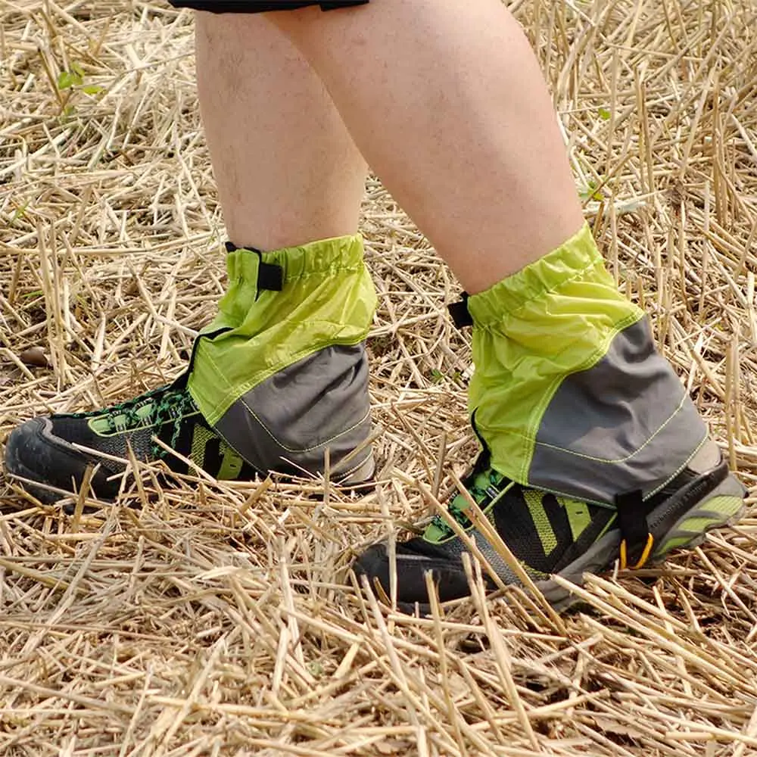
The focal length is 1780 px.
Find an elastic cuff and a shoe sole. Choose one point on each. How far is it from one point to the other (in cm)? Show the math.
Elastic cuff: at (299, 260), depth ≈ 142.5 cm
Shoe sole: at (667, 540), depth ≈ 130.3 cm
Offset across the image ≈ 34.8 cm
Depth offset = 142.5 − 130.3 = 12.2 cm
Distance = √(offset across the image² + depth offset²) = √(34.8² + 12.2²) = 36.9 cm
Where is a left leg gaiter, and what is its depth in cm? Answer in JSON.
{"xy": [577, 381], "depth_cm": 126.2}
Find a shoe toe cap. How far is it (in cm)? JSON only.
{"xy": [413, 573], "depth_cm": 127.7}
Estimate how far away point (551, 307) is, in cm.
123.7
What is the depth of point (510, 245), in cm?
122.5
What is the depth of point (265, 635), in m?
1.21
